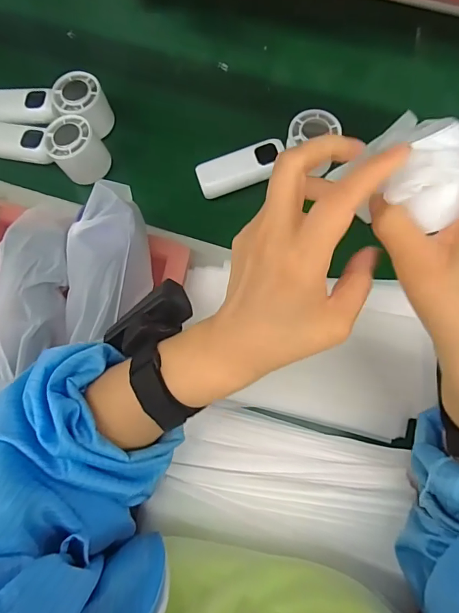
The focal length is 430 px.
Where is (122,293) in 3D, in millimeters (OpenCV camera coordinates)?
(-95, -13, 377)

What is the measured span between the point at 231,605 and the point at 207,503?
10.1cm

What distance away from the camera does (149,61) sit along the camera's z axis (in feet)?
1.77

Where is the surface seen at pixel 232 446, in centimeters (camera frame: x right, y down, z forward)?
(0.2, 12.1, 39.2)

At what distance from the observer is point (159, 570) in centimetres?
27.8

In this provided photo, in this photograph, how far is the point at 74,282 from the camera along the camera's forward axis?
0.38 m

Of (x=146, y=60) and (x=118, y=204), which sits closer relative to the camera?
(x=118, y=204)

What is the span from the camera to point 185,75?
1.842 ft

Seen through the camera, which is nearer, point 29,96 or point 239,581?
point 239,581

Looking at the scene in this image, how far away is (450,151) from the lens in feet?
0.75

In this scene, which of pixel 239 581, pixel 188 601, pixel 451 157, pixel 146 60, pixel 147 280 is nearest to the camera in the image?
pixel 451 157

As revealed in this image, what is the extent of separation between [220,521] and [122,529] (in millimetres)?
85

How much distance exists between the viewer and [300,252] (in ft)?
0.73

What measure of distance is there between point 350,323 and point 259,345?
5.5cm

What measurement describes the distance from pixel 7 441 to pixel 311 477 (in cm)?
24.8

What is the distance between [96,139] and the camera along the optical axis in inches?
17.78

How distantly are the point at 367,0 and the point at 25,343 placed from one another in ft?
1.95

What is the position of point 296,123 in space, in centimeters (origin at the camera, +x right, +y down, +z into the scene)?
(7.0, -19.4, 43.7)

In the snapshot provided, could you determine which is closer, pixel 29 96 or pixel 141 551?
pixel 141 551

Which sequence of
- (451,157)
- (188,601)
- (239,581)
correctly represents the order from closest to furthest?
(451,157) < (188,601) < (239,581)

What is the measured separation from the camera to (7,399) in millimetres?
309

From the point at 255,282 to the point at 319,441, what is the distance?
0.22m

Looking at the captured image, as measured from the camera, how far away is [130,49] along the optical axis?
1.720 ft
